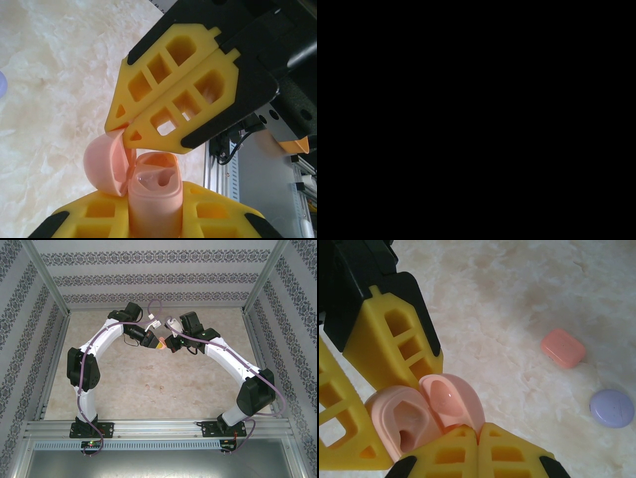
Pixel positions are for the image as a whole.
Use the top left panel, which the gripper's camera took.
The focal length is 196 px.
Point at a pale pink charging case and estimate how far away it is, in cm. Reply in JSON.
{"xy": [153, 198], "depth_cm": 6.3}
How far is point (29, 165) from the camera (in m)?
0.242
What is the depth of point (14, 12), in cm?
29.3
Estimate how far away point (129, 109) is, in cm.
8.7
